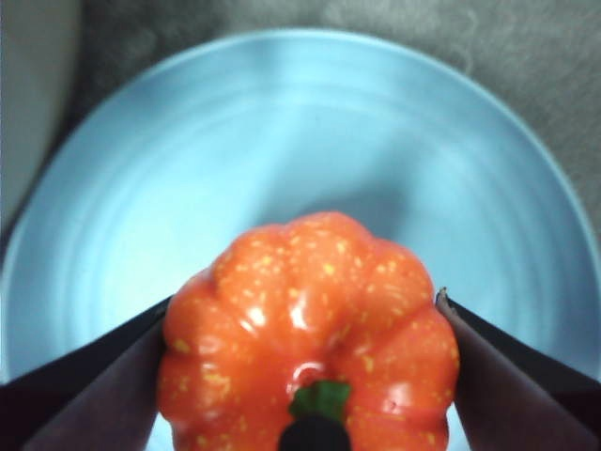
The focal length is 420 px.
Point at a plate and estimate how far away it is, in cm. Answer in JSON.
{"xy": [274, 126], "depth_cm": 16.5}
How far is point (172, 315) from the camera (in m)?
0.10
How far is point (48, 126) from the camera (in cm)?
13.9
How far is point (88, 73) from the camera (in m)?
0.17
